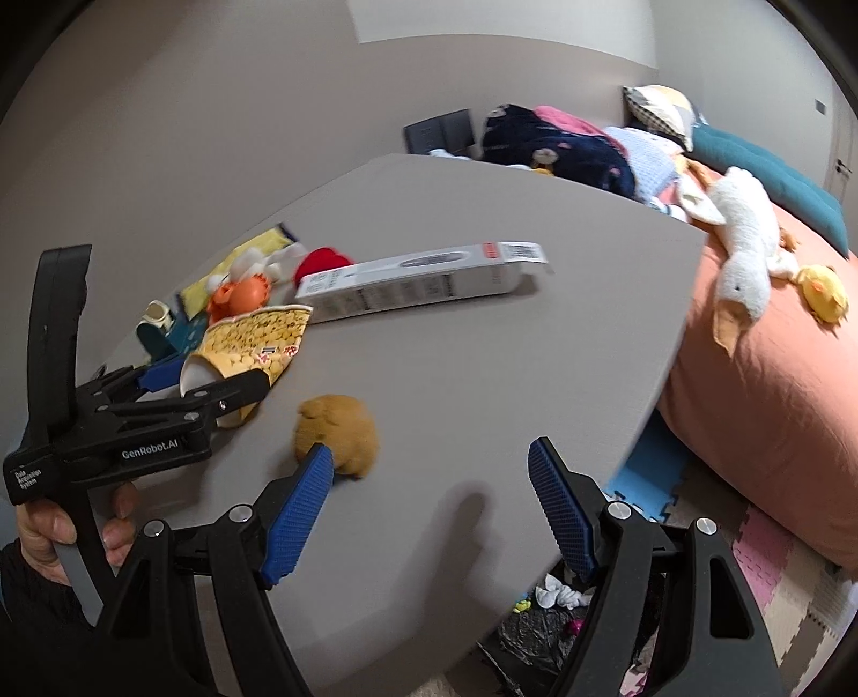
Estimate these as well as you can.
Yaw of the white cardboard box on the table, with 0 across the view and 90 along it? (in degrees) about 1 deg
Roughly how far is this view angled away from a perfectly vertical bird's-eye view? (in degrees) about 41 deg
